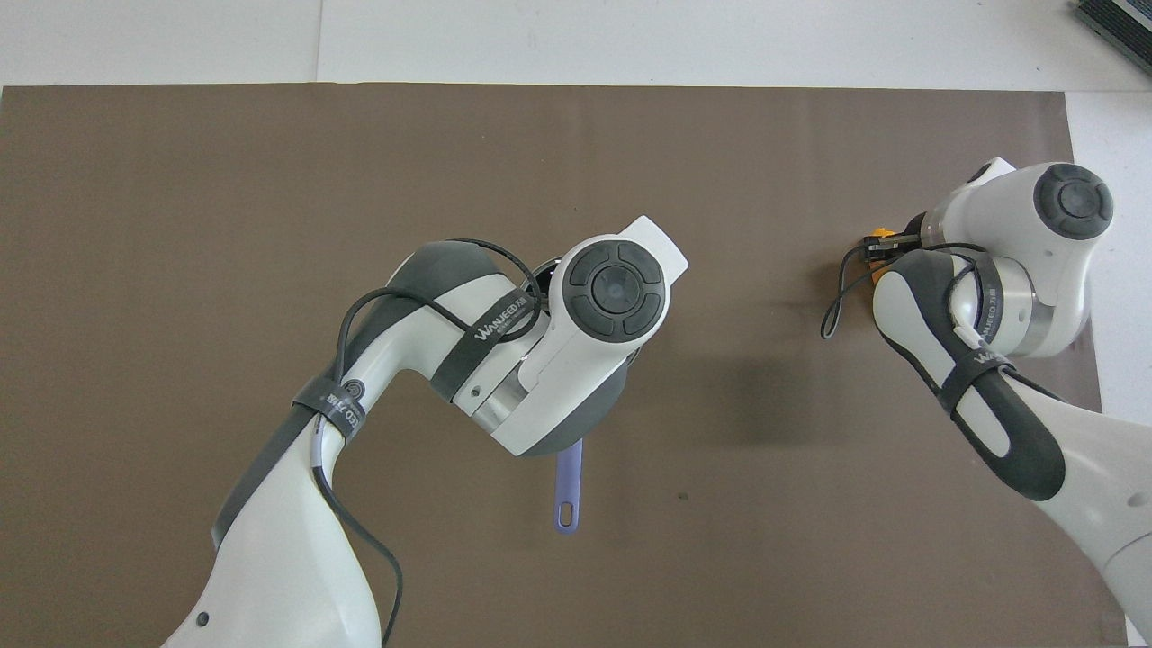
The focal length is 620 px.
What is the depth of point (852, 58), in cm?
94.4
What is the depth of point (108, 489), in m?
0.835
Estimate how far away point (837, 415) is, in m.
0.863
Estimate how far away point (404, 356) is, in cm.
43.4
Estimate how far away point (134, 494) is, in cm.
83.0
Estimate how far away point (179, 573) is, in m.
0.818
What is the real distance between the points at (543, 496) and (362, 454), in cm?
25.7
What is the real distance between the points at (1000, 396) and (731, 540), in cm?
45.4
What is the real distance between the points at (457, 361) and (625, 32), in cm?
72.0
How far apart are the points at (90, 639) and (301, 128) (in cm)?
74.9
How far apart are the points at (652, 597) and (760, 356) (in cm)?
36.1
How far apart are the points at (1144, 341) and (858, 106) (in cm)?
52.8
